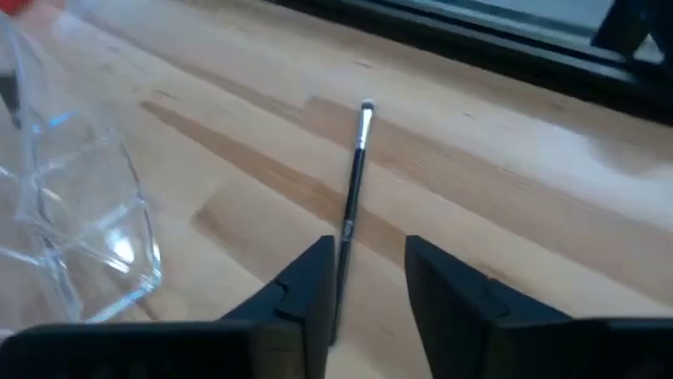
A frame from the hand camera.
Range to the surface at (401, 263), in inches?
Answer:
6.5 in
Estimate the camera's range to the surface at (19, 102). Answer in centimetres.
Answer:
27.8 cm
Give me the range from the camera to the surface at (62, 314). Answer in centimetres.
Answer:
17.8 cm
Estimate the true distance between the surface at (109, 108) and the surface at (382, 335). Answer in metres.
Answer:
0.255 m
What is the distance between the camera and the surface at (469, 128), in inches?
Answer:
7.8 in
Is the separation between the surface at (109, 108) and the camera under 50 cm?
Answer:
yes
